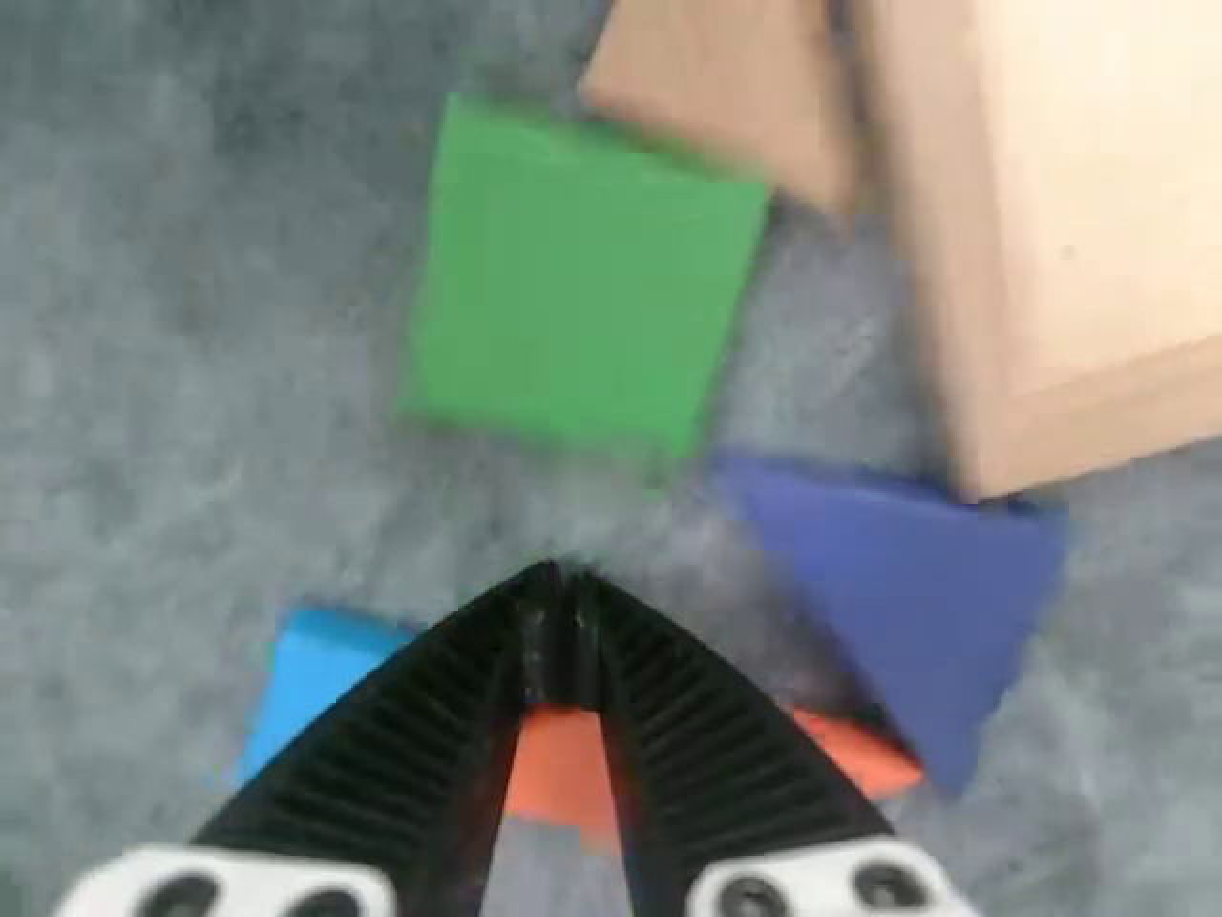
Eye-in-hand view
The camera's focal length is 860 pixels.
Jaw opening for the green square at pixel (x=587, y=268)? 4 centimeters.
